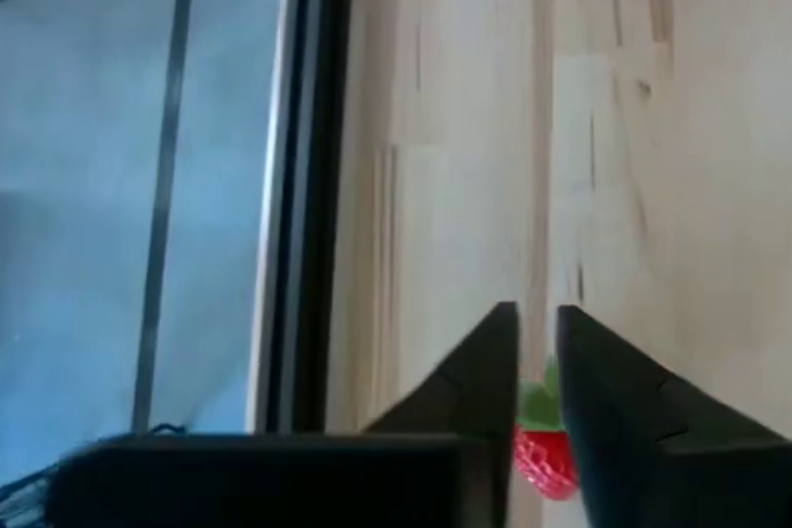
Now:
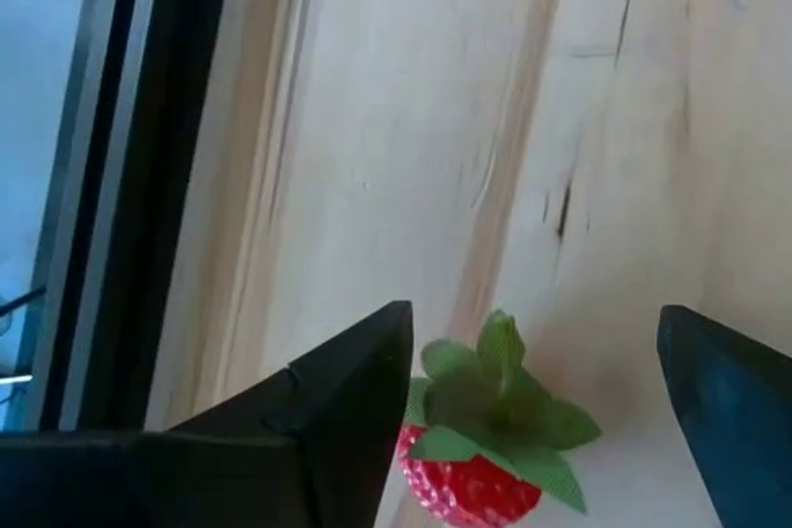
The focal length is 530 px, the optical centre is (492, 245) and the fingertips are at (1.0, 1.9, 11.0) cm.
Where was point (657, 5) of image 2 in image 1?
[610, 153]
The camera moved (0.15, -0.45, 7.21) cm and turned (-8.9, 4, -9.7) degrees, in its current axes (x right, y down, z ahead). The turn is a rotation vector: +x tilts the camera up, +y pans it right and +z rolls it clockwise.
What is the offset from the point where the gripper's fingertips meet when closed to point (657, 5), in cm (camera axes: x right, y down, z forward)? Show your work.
Same point in image 1: (610, 153)
Lens distortion: small
Without the rotation = (610, 153) rotated by (8.9, -4, 9.7) degrees = (597, 86)
Disparity in y = 86 − 5 = 81 px
Pixels from centre = 86 − 245 = -159 px
Depth = (focal length × move down − pixels from centre × move ahead) ÷ disparity = (530 × (-0.45) − (-159) × 7.21) ÷ 81 = (-238.5 − (-1146.39)) ÷ 81 = 907.89 ÷ 81 = 11.2 cm
Right of the camera = (x − centre x) × depth ÷ focal length = (657 − 492) × 11.2 ÷ 530 = 3.5 cm
Down from the camera = (y − centre y) × depth ÷ focal length = (5 − 245) × 11.2 ÷ 530 = -5.1 cm
Offset = (right, down, depth) − fingertips = (3.5, -5.1, 11.2) − (1.0, 1.9, 11.0) = (2.5, -7.0, 0.2) cm
Between the fingers? no
